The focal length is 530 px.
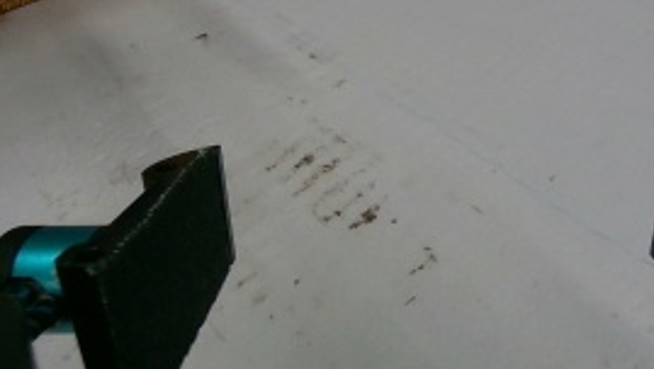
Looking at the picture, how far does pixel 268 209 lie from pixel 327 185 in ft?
0.092

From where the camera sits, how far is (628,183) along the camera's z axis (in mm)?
222

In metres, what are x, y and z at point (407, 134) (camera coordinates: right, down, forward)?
(0.040, -0.025, 0.260)

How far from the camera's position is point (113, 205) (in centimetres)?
25.2

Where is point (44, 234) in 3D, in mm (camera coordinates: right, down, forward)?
(-41, 7, 84)

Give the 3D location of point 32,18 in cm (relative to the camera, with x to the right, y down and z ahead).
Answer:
(-19.6, -11.2, 37.8)

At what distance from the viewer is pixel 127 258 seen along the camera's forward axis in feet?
0.231

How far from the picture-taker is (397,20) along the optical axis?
331 millimetres

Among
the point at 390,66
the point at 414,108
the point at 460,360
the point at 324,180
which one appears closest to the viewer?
the point at 460,360

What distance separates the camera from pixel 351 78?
0.295 m

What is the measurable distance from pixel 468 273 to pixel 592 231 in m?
0.056

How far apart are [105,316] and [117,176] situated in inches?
8.35

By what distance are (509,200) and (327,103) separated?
0.111 metres

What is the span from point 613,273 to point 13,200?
0.867ft

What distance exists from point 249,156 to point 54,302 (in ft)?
0.624

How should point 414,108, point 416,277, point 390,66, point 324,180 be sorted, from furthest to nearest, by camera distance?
point 390,66, point 414,108, point 324,180, point 416,277

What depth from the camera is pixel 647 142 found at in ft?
0.775

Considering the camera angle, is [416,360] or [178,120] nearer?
[416,360]

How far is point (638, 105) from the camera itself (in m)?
0.254

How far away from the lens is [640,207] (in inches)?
8.34

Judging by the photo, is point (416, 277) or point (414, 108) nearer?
point (416, 277)

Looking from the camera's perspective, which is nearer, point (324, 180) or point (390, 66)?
point (324, 180)

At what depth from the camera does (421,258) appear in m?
0.210
